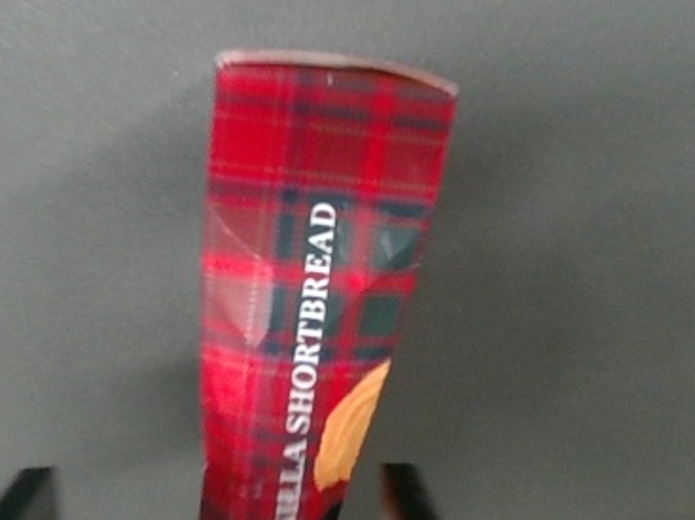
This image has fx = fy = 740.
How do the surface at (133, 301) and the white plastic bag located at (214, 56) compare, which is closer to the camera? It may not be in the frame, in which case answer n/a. n/a
Find the tartan box and give the pixel. It may not be in the frame, in which case answer n/a. (319, 295)
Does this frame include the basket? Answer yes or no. no
I need the actual distance from the surface at (478, 405) to the surface at (531, 339), not the on-screen one. ~2.8 centimetres
